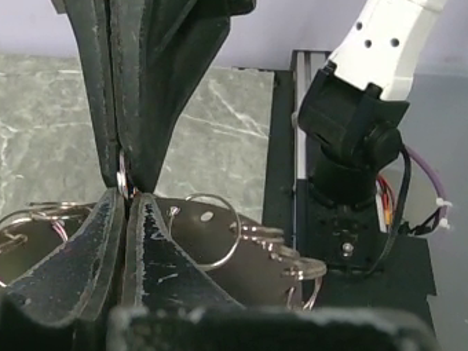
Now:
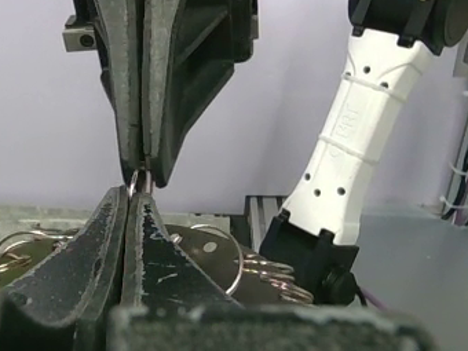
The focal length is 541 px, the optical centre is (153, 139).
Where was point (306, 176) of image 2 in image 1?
[357, 26]
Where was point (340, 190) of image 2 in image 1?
[394, 41]
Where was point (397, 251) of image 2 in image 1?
[450, 111]
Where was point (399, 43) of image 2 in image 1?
out of view
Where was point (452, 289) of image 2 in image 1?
out of view
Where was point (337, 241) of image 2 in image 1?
[385, 96]
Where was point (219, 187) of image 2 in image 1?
[265, 41]
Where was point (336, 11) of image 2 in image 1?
out of view
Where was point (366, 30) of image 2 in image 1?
out of view
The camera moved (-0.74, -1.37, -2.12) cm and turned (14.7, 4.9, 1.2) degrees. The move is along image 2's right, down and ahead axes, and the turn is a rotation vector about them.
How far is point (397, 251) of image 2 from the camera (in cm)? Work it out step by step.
Match in image 1: (450, 111)
Lens distortion: small
With the camera's turn undone = (450, 111) rotated by (-14.7, -4.9, -1.2) degrees = (398, 244)
Parallax in y = 244 − 251 = -7 px, too small to triangulate
Depth ≈ 71.1 cm
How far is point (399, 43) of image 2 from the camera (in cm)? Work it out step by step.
Match in image 1: out of view, so can't triangulate
Depth ≈ 46.4 cm
